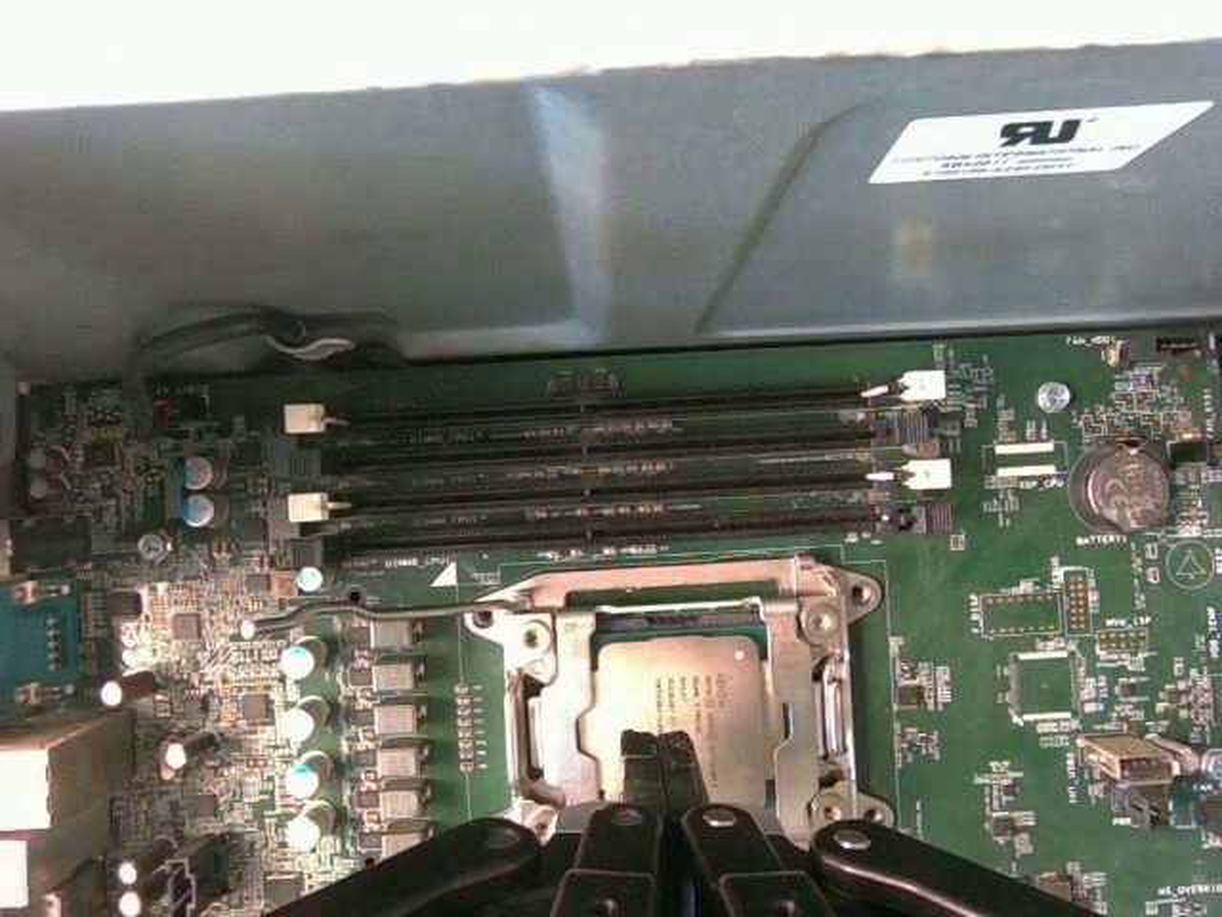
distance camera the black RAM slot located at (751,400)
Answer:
About 0.19 m.
